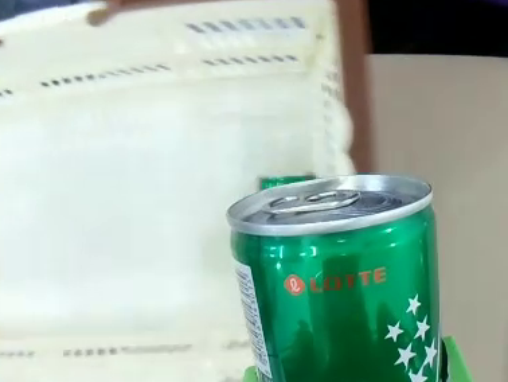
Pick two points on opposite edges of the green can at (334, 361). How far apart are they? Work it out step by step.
Physical size ≈ 4.6 cm
Edges: (257, 370), (441, 350)
Size in pixels = sqrt((441 - 257)^2 + (370 - 350)^2) = 185 px
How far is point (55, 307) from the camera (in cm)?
43.2
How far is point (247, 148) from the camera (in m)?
0.439
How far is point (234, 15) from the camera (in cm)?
26.8
